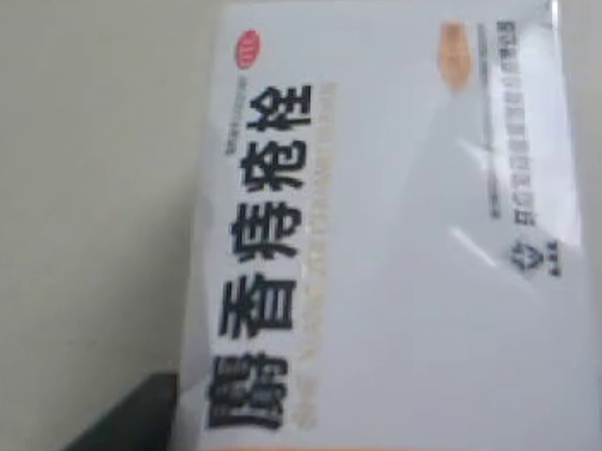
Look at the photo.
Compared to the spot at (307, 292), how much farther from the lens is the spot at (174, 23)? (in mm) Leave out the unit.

101

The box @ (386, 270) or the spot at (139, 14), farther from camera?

spot at (139, 14)

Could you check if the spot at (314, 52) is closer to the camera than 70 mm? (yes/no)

no

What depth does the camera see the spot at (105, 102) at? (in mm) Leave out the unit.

190

